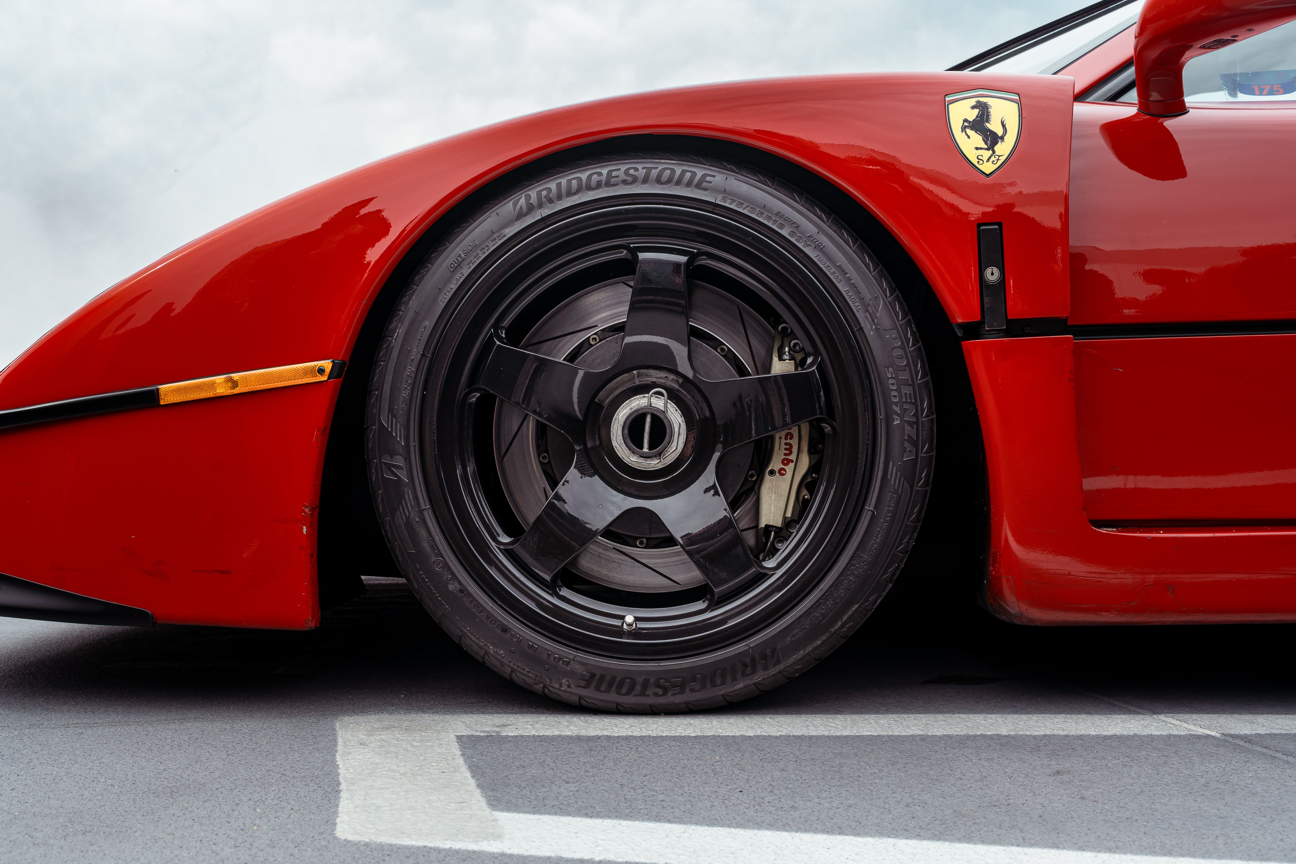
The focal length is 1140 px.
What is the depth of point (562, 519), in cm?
129.8
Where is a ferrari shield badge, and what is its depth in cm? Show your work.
Position in the image: (985, 126)
Edges: (974, 89), (997, 170)
Size in the image = sqrt((997 - 974)**2 + (170 - 89)**2) = 84 px
True size ~ 9.2 cm
Distance from the camera = focal length * true size / size in the image = 1140 * 9.2 / 84 = 124.9 cm
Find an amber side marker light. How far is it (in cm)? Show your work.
Position in the image: (244, 382)
Edges: (158, 395), (332, 367)
Size in the image = sqrt((332 - 158)**2 + (395 - 367)**2) = 176 px
True size ~ 19.4 cm
Distance from the camera = focal length * true size / size in the image = 1140 * 19.4 / 176 = 125.7 cm
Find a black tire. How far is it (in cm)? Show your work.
Position in the image: (464, 444)
Edges: (371, 476), (931, 394)
Size in the image = sqrt((931 - 371)**2 + (476 - 394)**2) = 566 px
True size ~ 63.5 cm
Distance from the camera = focal length * true size / size in the image = 1140 * 63.5 / 566 = 127.9 cm
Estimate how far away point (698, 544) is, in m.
1.292
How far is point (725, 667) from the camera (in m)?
1.277
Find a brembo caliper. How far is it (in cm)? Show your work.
Position in the image: (782, 464)
Edges: (777, 547), (790, 337)
Size in the image = sqrt((790 - 777)**2 + (547 - 337)**2) = 210 px
True size ~ 24.6 cm
Distance from the camera = focal length * true size / size in the image = 1140 * 24.6 / 210 = 133.5 cm
